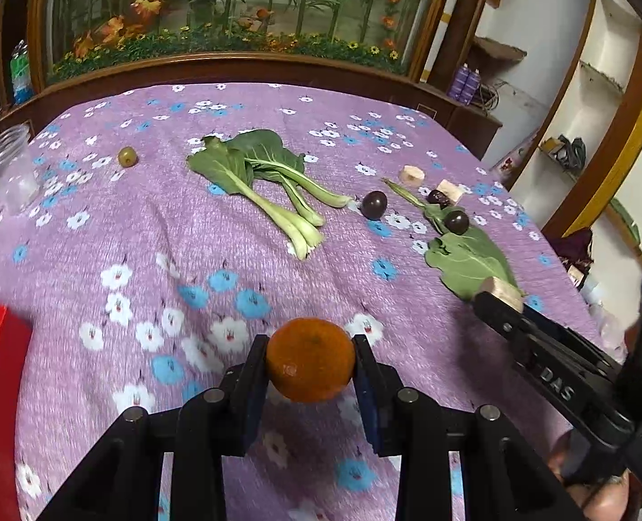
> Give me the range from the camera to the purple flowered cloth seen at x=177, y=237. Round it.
19 centimetres
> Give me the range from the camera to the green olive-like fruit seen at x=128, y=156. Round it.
23 centimetres
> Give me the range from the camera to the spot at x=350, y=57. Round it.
103 centimetres
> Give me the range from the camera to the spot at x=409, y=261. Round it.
23 centimetres
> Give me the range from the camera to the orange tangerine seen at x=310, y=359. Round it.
9 centimetres
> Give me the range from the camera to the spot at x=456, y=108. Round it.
112 centimetres
